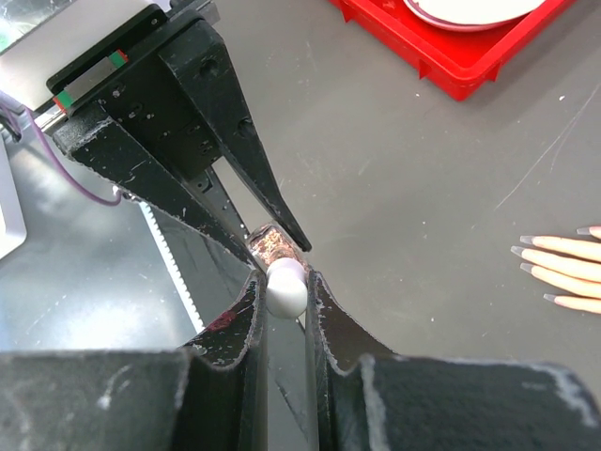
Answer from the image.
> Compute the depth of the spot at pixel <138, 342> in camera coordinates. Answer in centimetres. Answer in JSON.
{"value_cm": 51.6}
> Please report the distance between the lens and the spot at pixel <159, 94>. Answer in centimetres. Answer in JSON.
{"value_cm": 14.7}
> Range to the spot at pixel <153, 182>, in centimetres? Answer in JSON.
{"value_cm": 15.3}
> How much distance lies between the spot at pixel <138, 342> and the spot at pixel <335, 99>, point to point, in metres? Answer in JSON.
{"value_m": 0.439}
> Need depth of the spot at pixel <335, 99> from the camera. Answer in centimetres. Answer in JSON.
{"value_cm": 50.9}
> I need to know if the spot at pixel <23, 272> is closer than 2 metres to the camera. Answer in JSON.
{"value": true}
